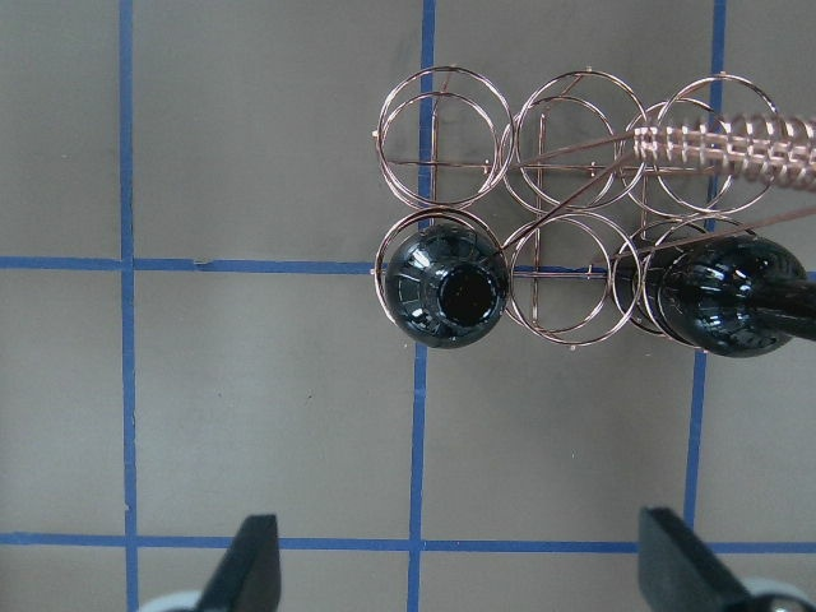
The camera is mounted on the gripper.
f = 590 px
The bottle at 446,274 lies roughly 11cm from the fingertips.
